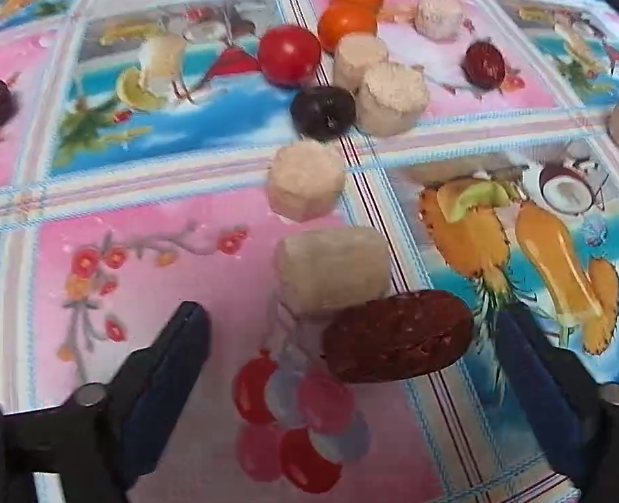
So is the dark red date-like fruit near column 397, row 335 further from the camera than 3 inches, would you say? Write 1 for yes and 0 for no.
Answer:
1
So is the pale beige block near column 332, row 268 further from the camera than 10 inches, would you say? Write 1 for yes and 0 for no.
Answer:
0
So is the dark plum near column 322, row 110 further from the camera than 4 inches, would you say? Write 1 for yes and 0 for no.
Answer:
1
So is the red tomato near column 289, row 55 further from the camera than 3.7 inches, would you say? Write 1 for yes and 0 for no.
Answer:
1
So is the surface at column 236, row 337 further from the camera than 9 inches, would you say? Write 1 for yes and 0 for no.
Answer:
0
